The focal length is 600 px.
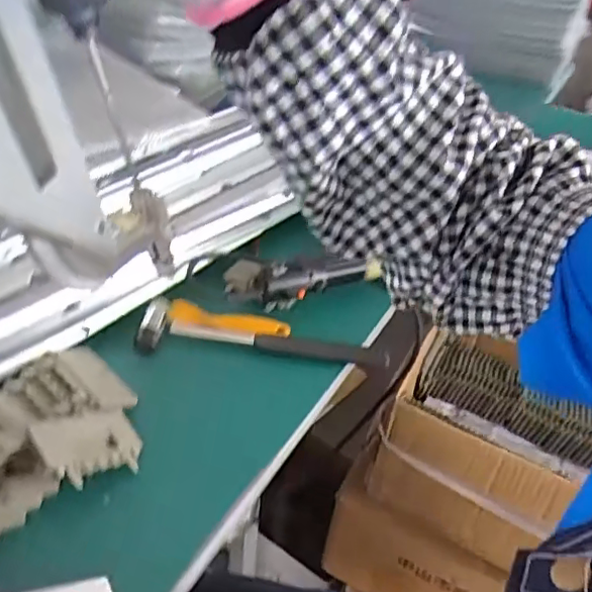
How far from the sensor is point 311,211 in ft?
0.979

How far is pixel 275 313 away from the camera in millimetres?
640

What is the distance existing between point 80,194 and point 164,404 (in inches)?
16.05

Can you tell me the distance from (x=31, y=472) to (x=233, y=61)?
1.136 ft

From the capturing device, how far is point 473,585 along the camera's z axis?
0.739 metres

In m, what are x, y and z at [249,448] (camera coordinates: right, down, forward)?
(-0.050, 0.161, 0.633)

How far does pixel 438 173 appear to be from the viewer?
285 millimetres

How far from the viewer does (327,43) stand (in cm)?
23.4

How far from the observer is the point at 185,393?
1.967ft

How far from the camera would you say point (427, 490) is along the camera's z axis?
0.698 meters

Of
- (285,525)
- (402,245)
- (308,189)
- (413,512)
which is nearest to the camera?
(308,189)

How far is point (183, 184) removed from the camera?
0.717 meters

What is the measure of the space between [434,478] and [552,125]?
22.10 inches

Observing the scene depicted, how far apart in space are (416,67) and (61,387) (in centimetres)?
38.2

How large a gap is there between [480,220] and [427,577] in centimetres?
63.3

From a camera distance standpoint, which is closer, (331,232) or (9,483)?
(331,232)

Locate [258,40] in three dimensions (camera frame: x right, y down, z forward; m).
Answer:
(-0.015, -0.100, 0.235)

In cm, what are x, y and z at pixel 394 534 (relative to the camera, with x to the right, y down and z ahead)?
(12.5, 30.3, 75.6)

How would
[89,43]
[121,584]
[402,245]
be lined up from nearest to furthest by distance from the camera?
[89,43] < [402,245] < [121,584]

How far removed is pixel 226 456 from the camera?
24.83 inches

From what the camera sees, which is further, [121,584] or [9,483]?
[121,584]

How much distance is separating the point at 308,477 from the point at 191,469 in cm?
33.8

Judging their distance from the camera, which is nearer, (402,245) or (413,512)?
(402,245)
